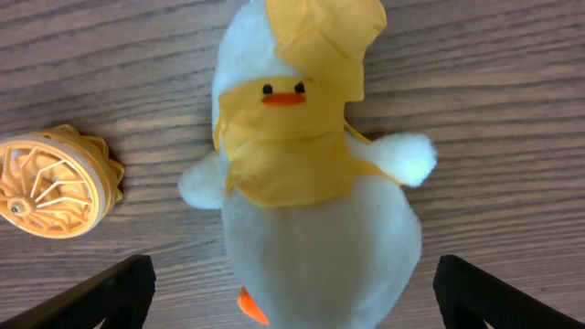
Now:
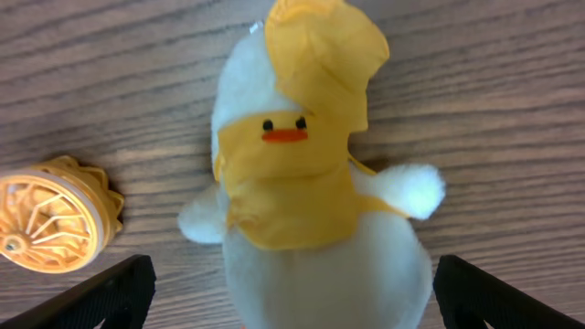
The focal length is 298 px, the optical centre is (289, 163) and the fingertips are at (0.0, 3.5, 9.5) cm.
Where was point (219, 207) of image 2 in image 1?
[219, 173]
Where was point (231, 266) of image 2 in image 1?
[230, 227]
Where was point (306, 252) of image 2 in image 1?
[303, 209]
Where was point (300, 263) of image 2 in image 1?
[297, 219]
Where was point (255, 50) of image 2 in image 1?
[256, 16]
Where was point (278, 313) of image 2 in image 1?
[275, 265]
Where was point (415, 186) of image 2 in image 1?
[408, 154]
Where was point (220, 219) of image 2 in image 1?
[220, 185]
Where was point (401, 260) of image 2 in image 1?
[393, 221]
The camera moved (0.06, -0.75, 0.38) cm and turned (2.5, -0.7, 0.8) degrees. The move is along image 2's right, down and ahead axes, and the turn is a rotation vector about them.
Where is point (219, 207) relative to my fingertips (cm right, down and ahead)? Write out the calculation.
In image 1: (219, 173)
Lens distortion: small
Corrected for the turn = (219, 173) rotated by (-2.5, 0.7, -0.8) degrees = (223, 187)
Parallax in y = 187 - 207 = -20 px
Pixels from centre = 187 - 163 = 24 px
Depth = (focal length * move down - pixels from centre * move ahead) / parallax = (298 * (-0.75) - 24 * 0.38) / (-20) = (-223.5 - 9.12) / (-20) = -232.62 / (-20) = 11.6 cm
Right of the camera = (x - centre x) * depth / focal length = (219 - 289) * 11.6 / 298 = -2.7 cm
Down from the camera = (y - centre y) * depth / focal length = (207 - 163) * 11.6 / 298 = 1.7 cm
From the fingertips = (right, down, depth) - fingertips = (-2.7, 1.7, 11.6) - (0.0, 3.5, 9.5) = (-2.7, -1.8, 2.1) cm
Between the fingers? no
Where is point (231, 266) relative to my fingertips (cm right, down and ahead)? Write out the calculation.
In image 1: (230, 227)
Lens distortion: small
Corrected for the turn = (230, 227) rotated by (-2.5, 0.7, -0.8) degrees = (234, 241)
Parallax in y = 241 - 266 = -25 px
Pixels from centre = 241 - 163 = 78 px
Depth = (focal length * move down - pixels from centre * move ahead) / parallax = (298 * (-0.75) - 78 * 0.38) / (-25) = (-223.5 - 29.64) / (-25) = -253.14 / (-25) = 10.1 cm
Right of the camera = (x - centre x) * depth / focal length = (231 - 289) * 10.1 / 298 = -2.0 cm
Down from the camera = (y - centre y) * depth / focal length = (266 - 163) * 10.1 / 298 = 3.5 cm
From the fingertips = (right, down, depth) - fingertips = (-2.0, 3.5, 10.1) - (0.0, 3.5, 9.5) = (-2.0, 0.0, 0.6) cm
Between the fingers? maybe
